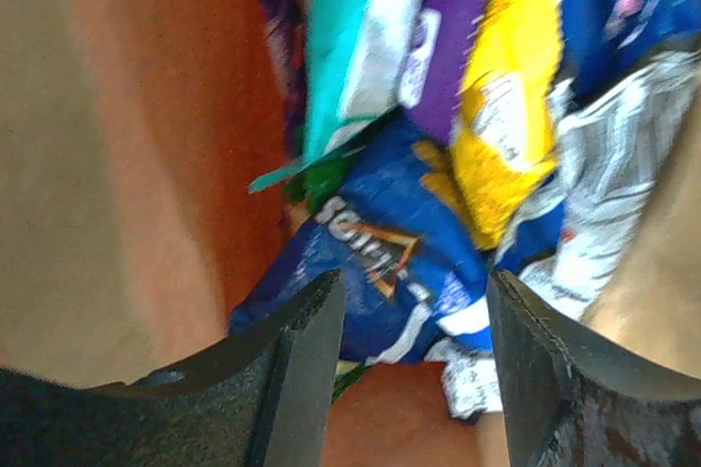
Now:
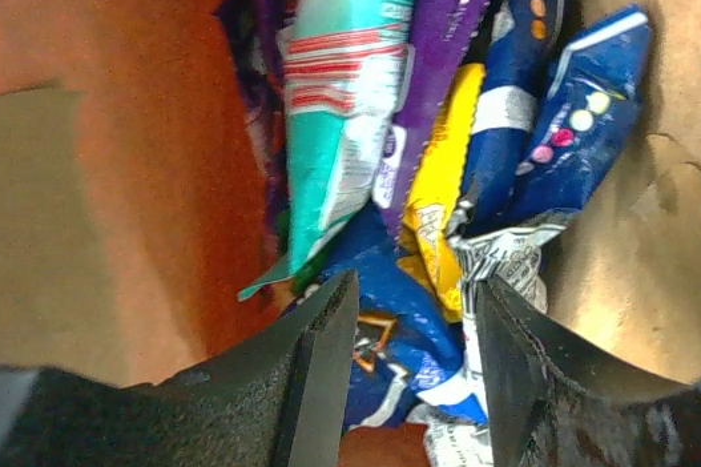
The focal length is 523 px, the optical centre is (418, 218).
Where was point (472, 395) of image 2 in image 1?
hidden
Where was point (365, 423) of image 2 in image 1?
[382, 357]
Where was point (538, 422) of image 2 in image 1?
on the gripper
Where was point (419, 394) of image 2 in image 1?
[440, 321]
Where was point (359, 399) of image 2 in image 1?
[378, 328]
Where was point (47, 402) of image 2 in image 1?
on the gripper
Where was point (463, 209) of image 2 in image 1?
moved
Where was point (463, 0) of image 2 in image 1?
out of view
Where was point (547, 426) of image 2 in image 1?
on the gripper
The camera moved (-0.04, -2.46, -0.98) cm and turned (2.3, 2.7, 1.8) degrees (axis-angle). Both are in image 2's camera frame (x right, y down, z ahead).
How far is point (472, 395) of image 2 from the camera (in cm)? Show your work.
Same point in image 1: hidden, so can't triangulate
Depth by eye ≈ 22.7 cm
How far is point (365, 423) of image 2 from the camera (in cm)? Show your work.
Same point in image 1: (382, 357)
Lens distortion: small
Without the rotation = (382, 357) rotated by (-2.3, -2.7, -1.8) degrees = (361, 382)
Parallax in y = 382 - 423 = -41 px
Pixels from centre = 382 - 218 = 164 px
Depth = (focal length * move down - pixels from centre * move ahead) / parallax = (523 * (-2.46) - 164 * (-0.98)) / (-41) = (-1286.58 - (-160.72)) / (-41) = -1125.86 / (-41) = 27.5 cm
